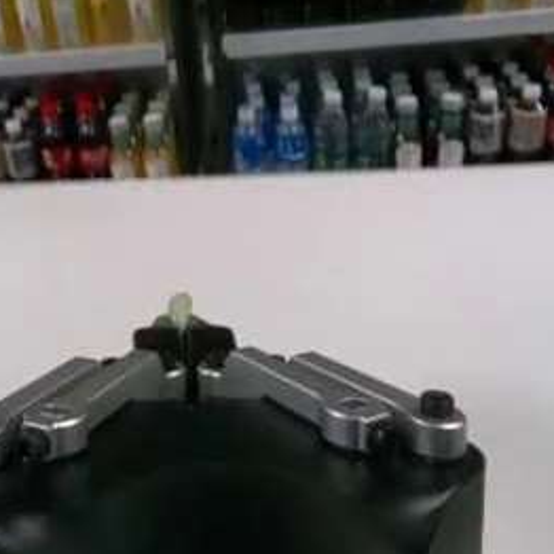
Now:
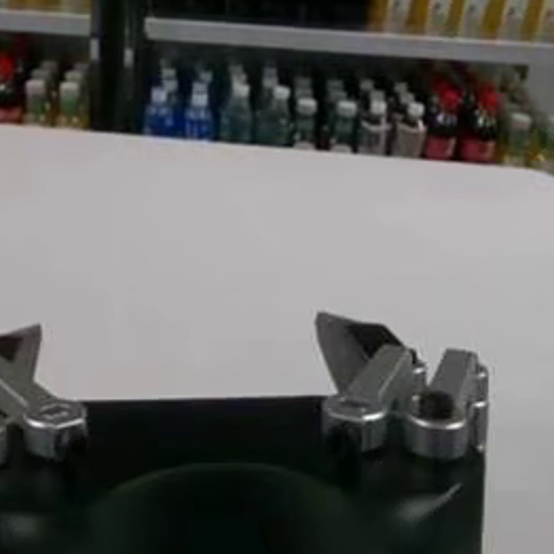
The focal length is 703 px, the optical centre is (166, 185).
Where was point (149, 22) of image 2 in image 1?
[226, 40]
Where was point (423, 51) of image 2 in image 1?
[533, 26]
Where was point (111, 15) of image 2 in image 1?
[186, 39]
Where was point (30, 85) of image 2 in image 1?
[113, 122]
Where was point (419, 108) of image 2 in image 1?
[536, 89]
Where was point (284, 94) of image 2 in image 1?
[380, 94]
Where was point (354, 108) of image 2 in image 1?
[460, 100]
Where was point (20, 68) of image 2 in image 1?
[101, 106]
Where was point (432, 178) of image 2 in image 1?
out of view
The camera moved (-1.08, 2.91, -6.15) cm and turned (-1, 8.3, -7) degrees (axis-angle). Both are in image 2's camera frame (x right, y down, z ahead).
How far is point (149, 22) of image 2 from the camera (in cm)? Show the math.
Match in image 1: (226, 40)
Lens distortion: small
Without the rotation = (226, 40) rotated by (1, -8.3, 7) degrees = (142, 30)
Parallax in y = 30 - 22 = 8 px, too small to triangulate
Depth by eye ~ 132.0 cm
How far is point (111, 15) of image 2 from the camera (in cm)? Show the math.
Match in image 1: (186, 39)
Lens distortion: small
Without the rotation = (186, 39) rotated by (1, -8.3, 7) degrees = (103, 23)
Parallax in x = 103 - 111 = -8 px, too small to triangulate
Depth by eye ~ 126.8 cm
